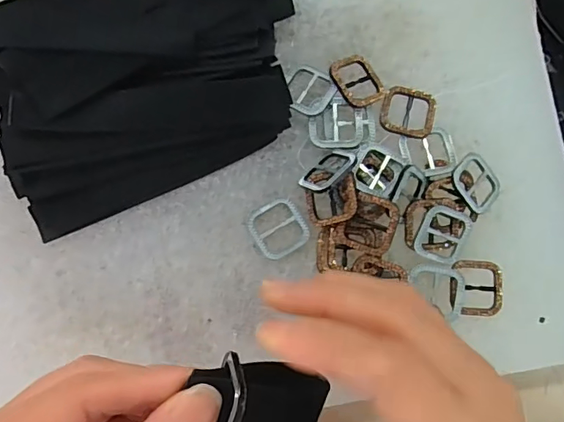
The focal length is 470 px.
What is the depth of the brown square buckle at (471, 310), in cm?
24.6
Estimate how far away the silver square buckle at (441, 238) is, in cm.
24.4
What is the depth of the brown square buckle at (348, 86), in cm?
25.4
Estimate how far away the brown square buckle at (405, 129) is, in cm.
25.7
